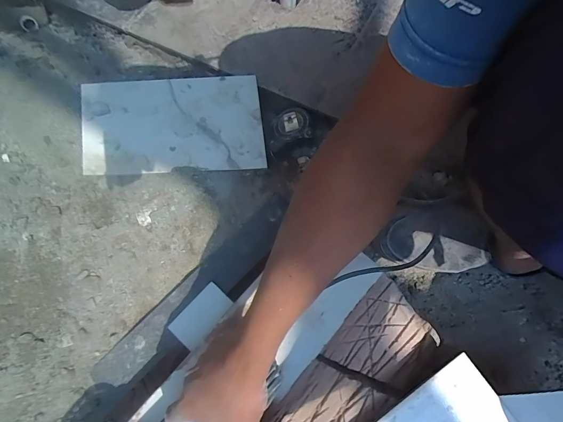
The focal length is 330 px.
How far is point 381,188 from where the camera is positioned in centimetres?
28.2

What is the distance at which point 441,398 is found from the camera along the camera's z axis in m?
0.378

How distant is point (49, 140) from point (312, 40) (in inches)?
19.12

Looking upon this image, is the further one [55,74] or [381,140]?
[55,74]

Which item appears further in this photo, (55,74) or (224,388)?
(55,74)

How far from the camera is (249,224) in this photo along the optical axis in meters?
0.522

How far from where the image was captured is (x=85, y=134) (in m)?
0.532

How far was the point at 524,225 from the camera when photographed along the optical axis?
0.152 m

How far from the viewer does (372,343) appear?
430 millimetres

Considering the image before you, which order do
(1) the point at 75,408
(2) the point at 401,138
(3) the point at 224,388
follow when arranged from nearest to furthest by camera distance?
(2) the point at 401,138
(3) the point at 224,388
(1) the point at 75,408

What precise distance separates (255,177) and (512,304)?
17.54 inches

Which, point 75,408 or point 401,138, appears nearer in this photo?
point 401,138

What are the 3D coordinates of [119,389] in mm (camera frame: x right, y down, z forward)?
(-234, 258, 479)

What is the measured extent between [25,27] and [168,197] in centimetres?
50.8

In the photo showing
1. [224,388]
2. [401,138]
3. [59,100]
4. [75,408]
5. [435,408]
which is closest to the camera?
[401,138]

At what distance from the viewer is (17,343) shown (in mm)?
522

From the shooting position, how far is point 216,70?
0.600m

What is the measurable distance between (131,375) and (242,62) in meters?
0.537

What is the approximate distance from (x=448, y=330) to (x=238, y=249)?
1.120ft

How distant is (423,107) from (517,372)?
0.460 meters

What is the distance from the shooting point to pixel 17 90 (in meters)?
0.542

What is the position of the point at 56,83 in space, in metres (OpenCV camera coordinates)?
(-0.373, -0.211, 0.550)

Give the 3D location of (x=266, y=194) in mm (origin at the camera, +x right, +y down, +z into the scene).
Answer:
(-25, -26, 535)
